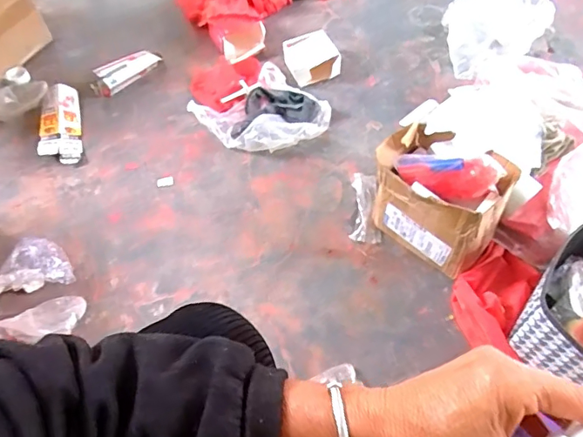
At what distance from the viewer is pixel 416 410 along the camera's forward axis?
25.8cm

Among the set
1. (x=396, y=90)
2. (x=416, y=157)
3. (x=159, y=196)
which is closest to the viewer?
(x=416, y=157)

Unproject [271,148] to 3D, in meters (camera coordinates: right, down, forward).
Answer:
(-0.043, -0.150, 1.052)

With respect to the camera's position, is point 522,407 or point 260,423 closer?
point 522,407

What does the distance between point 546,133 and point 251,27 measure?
801mm

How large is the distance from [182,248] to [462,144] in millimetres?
536

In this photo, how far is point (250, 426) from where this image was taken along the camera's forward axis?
0.876ft

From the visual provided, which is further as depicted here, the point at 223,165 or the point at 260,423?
the point at 223,165

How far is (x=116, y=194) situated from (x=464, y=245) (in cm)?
66.7

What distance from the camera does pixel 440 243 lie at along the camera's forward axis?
82.5cm

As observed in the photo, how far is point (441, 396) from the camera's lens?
0.26 m

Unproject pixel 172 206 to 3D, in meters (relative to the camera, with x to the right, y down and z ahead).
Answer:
(-0.236, -0.023, 0.976)

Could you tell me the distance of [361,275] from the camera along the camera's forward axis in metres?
0.89

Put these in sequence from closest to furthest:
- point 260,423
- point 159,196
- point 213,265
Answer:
point 260,423
point 213,265
point 159,196

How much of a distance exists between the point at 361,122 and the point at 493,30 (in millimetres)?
447

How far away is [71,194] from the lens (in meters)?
0.99

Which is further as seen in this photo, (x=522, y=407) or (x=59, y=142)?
(x=59, y=142)

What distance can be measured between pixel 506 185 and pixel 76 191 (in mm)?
803

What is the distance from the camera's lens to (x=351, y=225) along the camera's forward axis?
0.95 m

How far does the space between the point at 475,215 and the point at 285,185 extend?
40.2 centimetres

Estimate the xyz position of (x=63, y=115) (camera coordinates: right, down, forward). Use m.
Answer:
(-0.515, -0.233, 1.107)

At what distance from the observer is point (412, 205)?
79.6cm

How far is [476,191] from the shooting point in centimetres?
76.9
